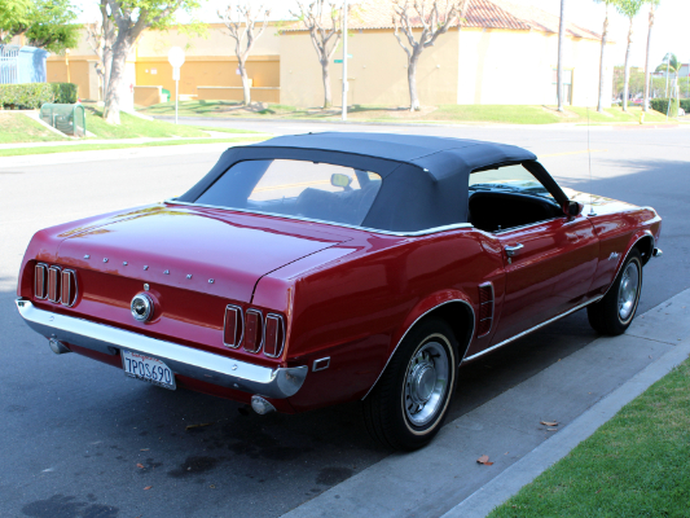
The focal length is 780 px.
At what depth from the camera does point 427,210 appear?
4.06m

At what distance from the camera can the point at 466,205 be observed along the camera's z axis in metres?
4.30

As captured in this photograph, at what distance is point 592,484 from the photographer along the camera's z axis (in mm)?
3386

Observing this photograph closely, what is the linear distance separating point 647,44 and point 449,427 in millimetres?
73583

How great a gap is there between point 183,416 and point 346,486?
119 cm

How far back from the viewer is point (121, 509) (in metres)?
3.40

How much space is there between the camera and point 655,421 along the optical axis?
4.10 metres

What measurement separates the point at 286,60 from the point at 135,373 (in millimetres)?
55611

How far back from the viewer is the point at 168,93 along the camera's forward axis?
61565 millimetres

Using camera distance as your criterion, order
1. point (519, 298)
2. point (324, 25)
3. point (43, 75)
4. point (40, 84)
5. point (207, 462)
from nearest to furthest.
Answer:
1. point (207, 462)
2. point (519, 298)
3. point (40, 84)
4. point (43, 75)
5. point (324, 25)

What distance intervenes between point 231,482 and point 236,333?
824mm

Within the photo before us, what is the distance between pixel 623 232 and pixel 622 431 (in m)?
2.17

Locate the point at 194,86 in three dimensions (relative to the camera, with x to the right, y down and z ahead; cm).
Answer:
(-1225, -1410, 6376)

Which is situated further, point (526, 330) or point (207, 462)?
point (526, 330)

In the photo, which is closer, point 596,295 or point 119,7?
point 596,295

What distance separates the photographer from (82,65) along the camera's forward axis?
217ft

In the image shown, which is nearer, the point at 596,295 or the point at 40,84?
the point at 596,295

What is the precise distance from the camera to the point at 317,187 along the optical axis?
4.45 m

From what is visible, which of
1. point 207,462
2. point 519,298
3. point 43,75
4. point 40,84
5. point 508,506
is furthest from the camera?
point 43,75

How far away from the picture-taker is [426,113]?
4552 centimetres

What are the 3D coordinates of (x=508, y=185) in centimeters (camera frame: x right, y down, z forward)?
(122, -55, 579)

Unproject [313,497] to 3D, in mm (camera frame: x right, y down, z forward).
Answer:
(-142, 1095, 3571)

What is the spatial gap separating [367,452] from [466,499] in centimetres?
79
